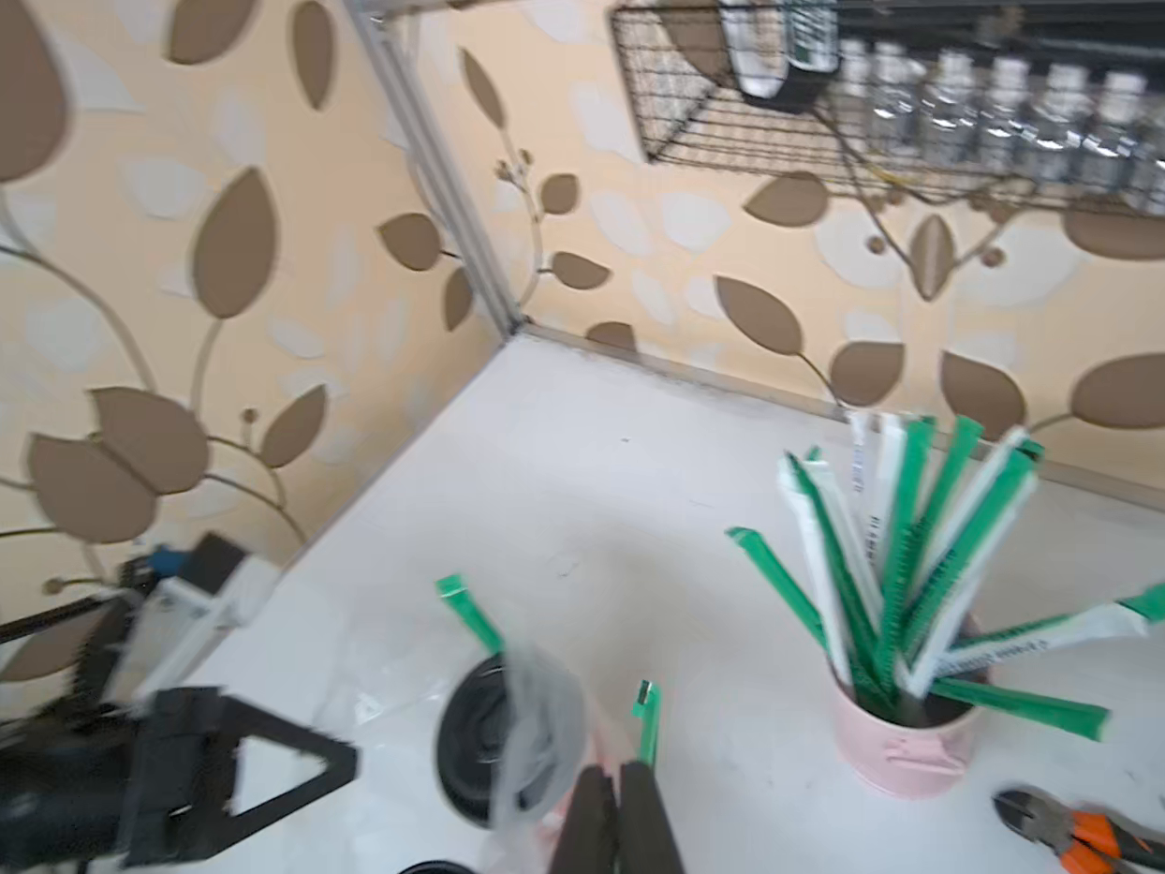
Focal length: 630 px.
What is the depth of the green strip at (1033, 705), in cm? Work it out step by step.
Real size ~ 8.7 cm
Opposite edges: (939, 678), (1103, 725)
Size in the image = sqrt((1103 - 939)**2 + (725 - 678)**2) = 171 px
Distance from the camera = focal length * real size / size in the image = 630 * 8.7 / 171 = 32.1 cm
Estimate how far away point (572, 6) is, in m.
0.551
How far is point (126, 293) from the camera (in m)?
0.612
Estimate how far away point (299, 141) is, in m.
0.695
